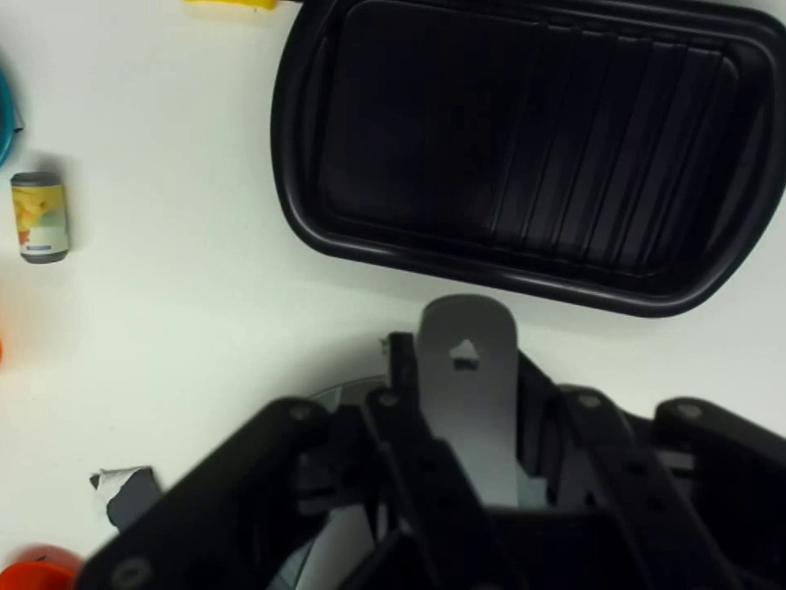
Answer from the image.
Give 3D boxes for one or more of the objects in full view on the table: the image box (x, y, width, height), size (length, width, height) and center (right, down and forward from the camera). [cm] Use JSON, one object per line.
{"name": "small yellow can", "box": [11, 172, 59, 92], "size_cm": [5.5, 2.5, 2.9], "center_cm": [-22.3, -5.2, 37.1]}

